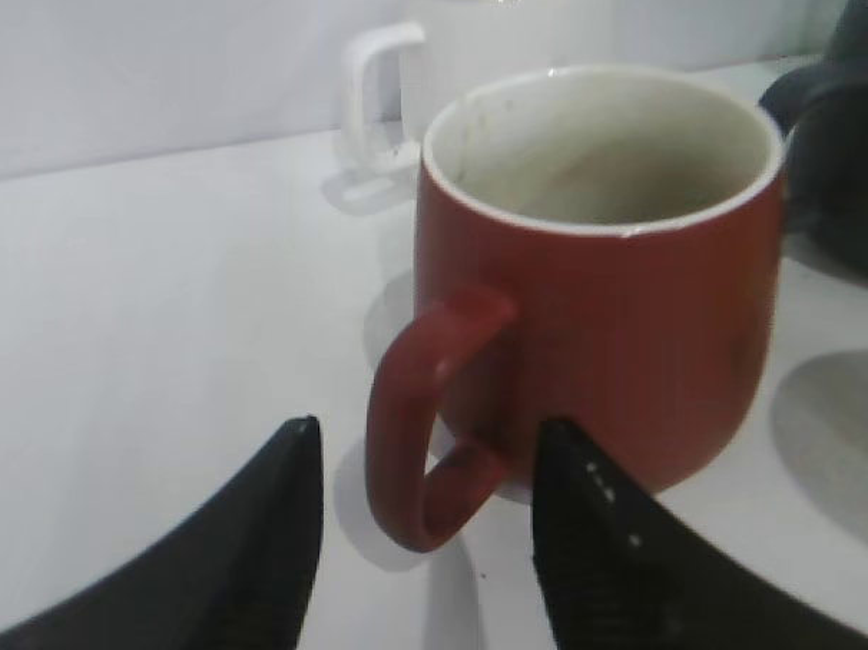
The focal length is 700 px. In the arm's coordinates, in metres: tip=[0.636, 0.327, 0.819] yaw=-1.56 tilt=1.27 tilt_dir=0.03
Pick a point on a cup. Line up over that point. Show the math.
Cup: pixel (481, 23)
Spot straight below the gripper: (437, 635)
Offset right in the image ≈ 0.021 m
Offset up in the image ≈ 0.167 m
Image right, in the arm's axes = (cos(yaw), sin(yaw)) = (cos(-1.56), sin(-1.56)) = (0.011, -1.000)
Image up, in the arm's axes = (-sin(yaw), cos(yaw)) = (1.000, 0.011)
Move = offset right × image right + offset up × image up = 0.021 × (0.011, -1.000) + 0.167 × (1.000, 0.011) = (0.167, -0.019) m
Target = tip + move = (0.636, 0.327) + (0.167, -0.019) = (0.803, 0.308) m
Length of the move = √(0.167² + (-0.019)²) = 0.168 m
Already lined up (within 0.02 m)? 0.168 ≥ 0.02, so no
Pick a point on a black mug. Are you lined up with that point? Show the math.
Black mug: pixel (818, 102)
Spot straight below the gripper: (437, 635)
Offset right in the image ≈ 0.114 m
Offset up in the image ≈ 0.122 m
Image right, in the arm's axes = (cos(yaw), sin(yaw)) = (cos(-1.56), sin(-1.56)) = (0.011, -1.000)
Image up, in the arm's axes = (-sin(yaw), cos(yaw)) = (1.000, 0.011)
Move = offset right × image right + offset up × image up = 0.114 × (0.011, -1.000) + 0.122 × (1.000, 0.011) = (0.123, -0.113) m
Target = tip + move = (0.636, 0.327) + (0.123, -0.113) = (0.759, 0.214) m
Length of the move = √(0.123² + (-0.113)²) = 0.167 m
Lined up (within 0.02 m)? 0.167 ≥ 0.02, so no
